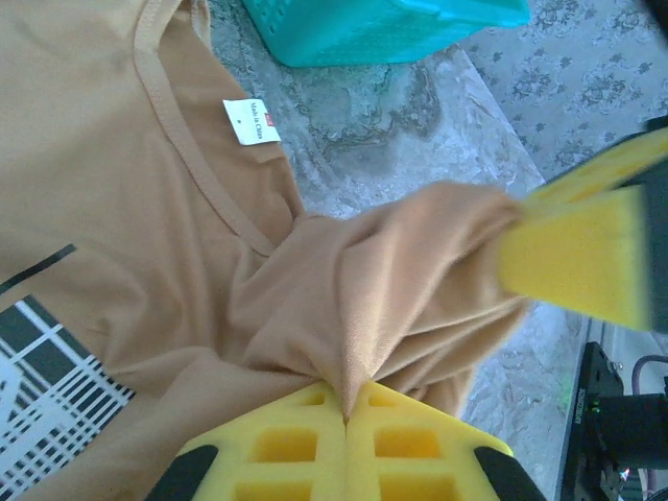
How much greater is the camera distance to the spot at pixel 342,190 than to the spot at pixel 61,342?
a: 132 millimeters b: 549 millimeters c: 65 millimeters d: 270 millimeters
a
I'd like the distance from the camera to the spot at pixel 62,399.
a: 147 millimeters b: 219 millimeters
a
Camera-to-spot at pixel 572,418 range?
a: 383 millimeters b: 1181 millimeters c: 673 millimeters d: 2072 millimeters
a
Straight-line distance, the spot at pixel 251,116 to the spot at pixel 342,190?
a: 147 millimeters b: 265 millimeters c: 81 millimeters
c
